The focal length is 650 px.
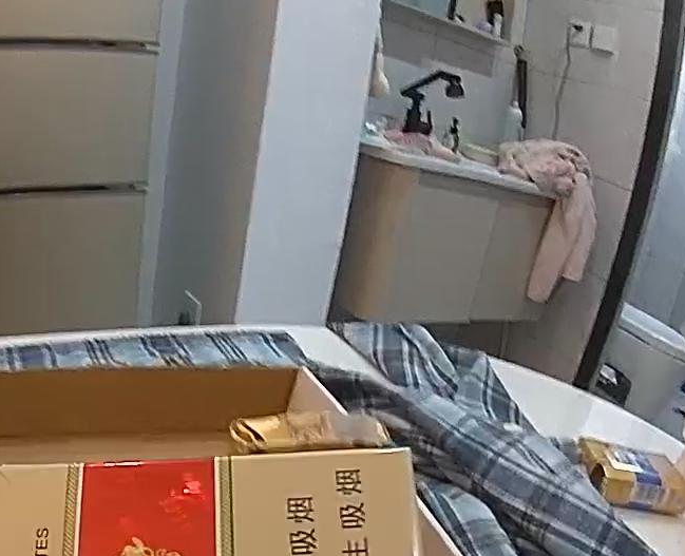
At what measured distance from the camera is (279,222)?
4.400 feet

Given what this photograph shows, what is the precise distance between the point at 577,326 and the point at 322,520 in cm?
210.1

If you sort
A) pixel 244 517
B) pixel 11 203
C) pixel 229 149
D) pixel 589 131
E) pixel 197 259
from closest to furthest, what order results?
pixel 244 517 < pixel 11 203 < pixel 229 149 < pixel 197 259 < pixel 589 131

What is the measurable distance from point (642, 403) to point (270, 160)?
5.790 feet

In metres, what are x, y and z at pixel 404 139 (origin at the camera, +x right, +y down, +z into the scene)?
(0.179, -0.374, 1.732)

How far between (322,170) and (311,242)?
15.9 centimetres

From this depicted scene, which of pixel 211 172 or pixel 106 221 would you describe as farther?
pixel 211 172

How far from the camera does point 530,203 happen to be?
1.76 m

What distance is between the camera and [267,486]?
10.1cm

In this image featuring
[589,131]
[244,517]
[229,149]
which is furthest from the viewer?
[589,131]

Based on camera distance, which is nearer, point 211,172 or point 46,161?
point 46,161

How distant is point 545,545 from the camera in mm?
304

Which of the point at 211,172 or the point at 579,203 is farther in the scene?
the point at 579,203

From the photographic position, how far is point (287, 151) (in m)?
1.29

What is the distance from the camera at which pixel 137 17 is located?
0.96 metres

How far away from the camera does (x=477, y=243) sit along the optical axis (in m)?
1.70

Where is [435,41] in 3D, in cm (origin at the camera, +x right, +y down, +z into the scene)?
(32.5, -74.8, 195.4)

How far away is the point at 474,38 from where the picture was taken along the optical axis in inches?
80.14

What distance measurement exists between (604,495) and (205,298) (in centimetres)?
118.6

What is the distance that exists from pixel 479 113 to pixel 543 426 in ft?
5.94

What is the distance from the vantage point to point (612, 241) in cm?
194.9

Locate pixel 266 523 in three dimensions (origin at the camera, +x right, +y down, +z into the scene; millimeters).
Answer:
(-11, 39, 97)

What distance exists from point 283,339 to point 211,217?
960 mm
